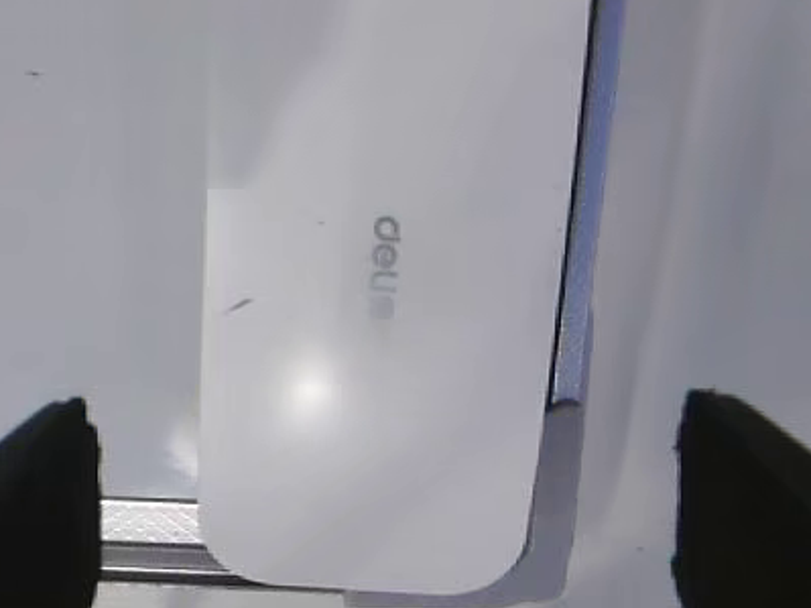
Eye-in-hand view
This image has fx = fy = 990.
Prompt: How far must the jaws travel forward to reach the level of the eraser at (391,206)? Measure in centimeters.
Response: About 5.6cm along the axis.

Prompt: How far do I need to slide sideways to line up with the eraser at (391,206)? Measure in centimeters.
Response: Estimate: 0.2cm right.

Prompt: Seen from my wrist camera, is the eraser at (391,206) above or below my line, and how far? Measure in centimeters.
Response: That's 1.0cm up, gripper frame.

